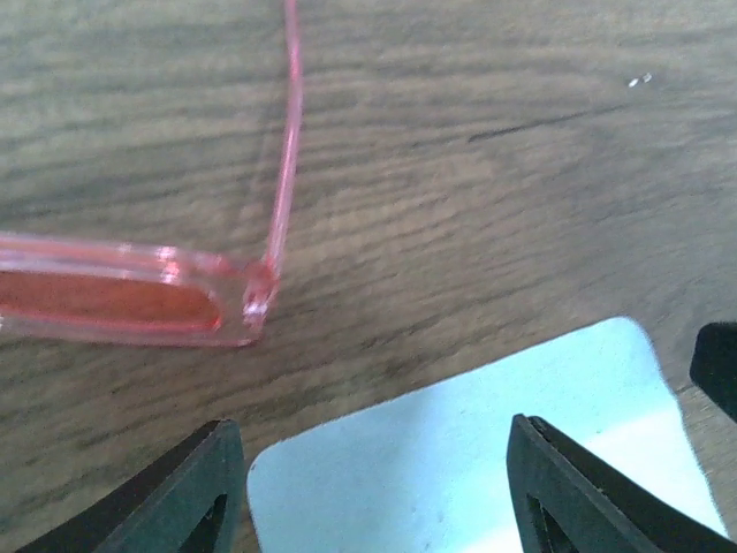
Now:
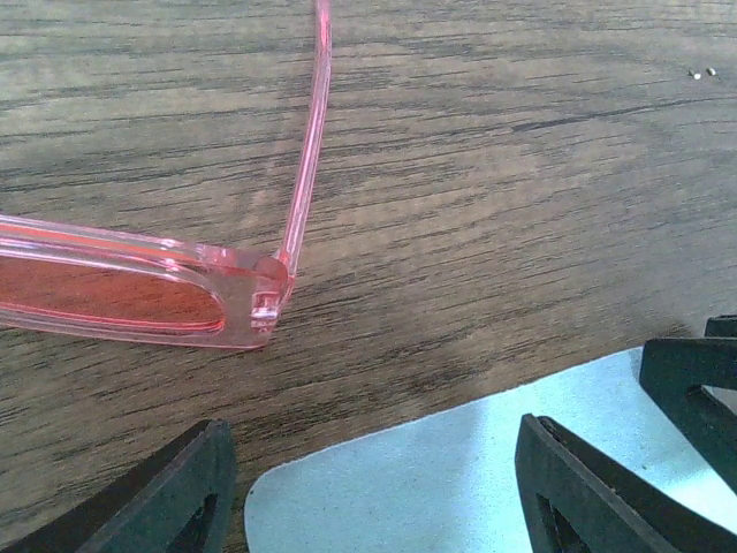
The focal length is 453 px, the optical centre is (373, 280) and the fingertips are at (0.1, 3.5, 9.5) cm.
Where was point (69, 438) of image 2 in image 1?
[90, 429]
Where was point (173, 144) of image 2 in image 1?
[166, 169]
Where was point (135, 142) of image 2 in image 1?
[132, 168]
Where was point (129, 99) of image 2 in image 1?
[125, 131]
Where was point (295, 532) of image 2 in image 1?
[292, 501]
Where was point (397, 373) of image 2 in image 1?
[375, 359]
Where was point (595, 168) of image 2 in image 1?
[545, 170]
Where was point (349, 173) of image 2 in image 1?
[324, 185]
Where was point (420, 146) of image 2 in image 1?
[386, 159]
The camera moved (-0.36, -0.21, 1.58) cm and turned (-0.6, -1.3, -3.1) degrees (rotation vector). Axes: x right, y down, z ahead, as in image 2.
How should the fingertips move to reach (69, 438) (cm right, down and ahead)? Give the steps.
In image 1: (90, 429)
Lens distortion: small
With the camera's turn undone = (90, 429) rotated by (0.6, 1.3, 3.1) degrees = (98, 407)
Parallax in y = 407 - 438 = -31 px
Pixels from centre = 407 - 280 = 127 px
Depth = (focal length * move down - pixels from centre * move ahead) / parallax = (453 * (-0.21) - 127 * 1.58) / (-31) = (-95.13 - 200.66) / (-31) = -295.79 / (-31) = 9.5 cm
Right of the camera = (x - centre x) * depth / focal length = (69 - 373) * 9.5 / 453 = -6.4 cm
Down from the camera = (y - centre y) * depth / focal length = (438 - 280) * 9.5 / 453 = 3.3 cm
Offset = (right, down, depth) - fingertips = (-6.4, 3.3, 9.5) - (0.1, 3.5, 9.5) = (-6.5, -0.2, 0.0) cm
Between the fingers? no
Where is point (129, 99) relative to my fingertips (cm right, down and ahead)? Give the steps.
In image 1: (125, 131)
Lens distortion: small
With the camera's turn undone = (125, 131) rotated by (0.6, 1.3, 3.1) degrees = (146, 115)
Parallax in x = 146 - 129 = 17 px
Pixels from centre = 146 - 373 = -227 px
Depth = (focal length * move right - pixels from centre * move ahead) / parallax = (453 * (-0.36) - (-227) * 1.58) / 17 = (-163.08 - (-358.66)) / 17 = 195.58 / 17 = 11.5 cm
Right of the camera = (x - centre x) * depth / focal length = (129 - 373) * 11.5 / 453 = -6.2 cm
Down from the camera = (y - centre y) * depth / focal length = (99 - 280) * 11.5 / 453 = -4.6 cm
Offset = (right, down, depth) - fingertips = (-6.2, -4.6, 11.5) - (0.1, 3.5, 9.5) = (-6.3, -8.1, 2.0) cm
Between the fingers? no
